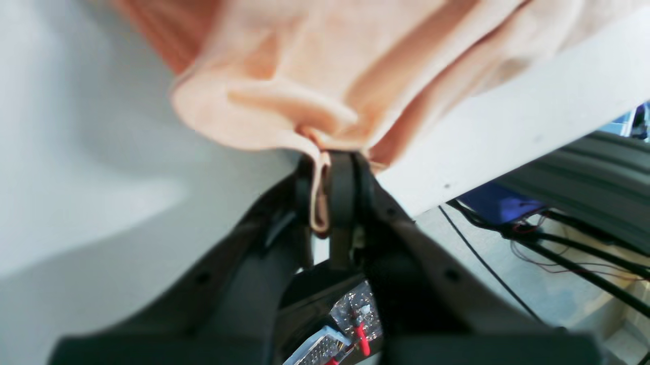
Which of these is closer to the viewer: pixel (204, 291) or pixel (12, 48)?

pixel (204, 291)

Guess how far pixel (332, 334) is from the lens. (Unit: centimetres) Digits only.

45.7

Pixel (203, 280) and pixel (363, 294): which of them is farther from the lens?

pixel (363, 294)

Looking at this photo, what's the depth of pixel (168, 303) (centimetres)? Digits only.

5.5

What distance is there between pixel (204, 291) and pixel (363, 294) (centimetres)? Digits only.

43.8

